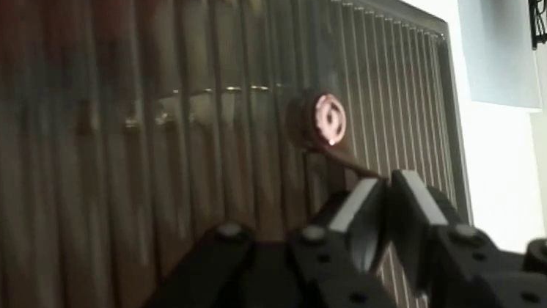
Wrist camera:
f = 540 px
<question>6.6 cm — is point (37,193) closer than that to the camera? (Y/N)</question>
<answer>N</answer>
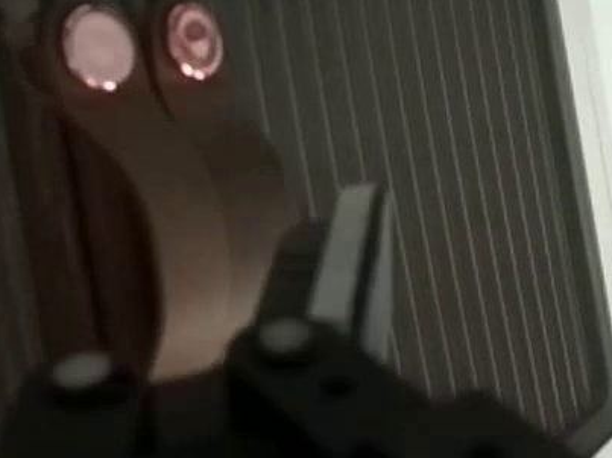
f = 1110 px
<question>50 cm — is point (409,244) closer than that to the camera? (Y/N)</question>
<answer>Y</answer>
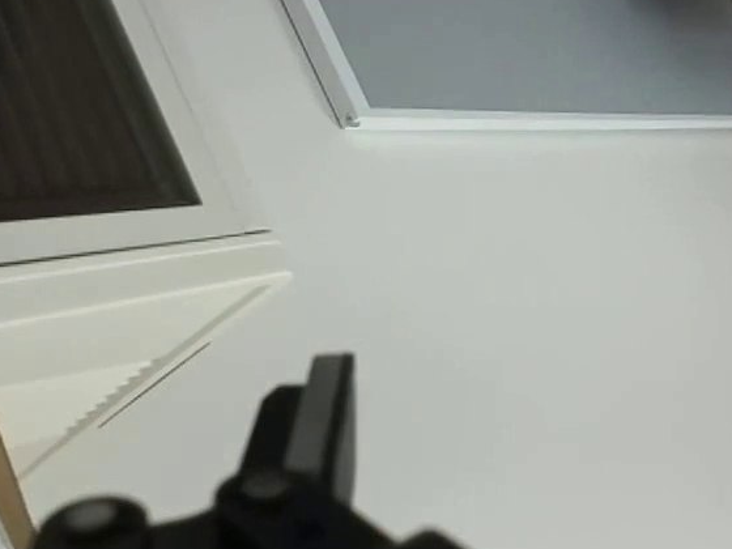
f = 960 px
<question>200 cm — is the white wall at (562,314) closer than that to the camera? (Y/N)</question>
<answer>Y</answer>
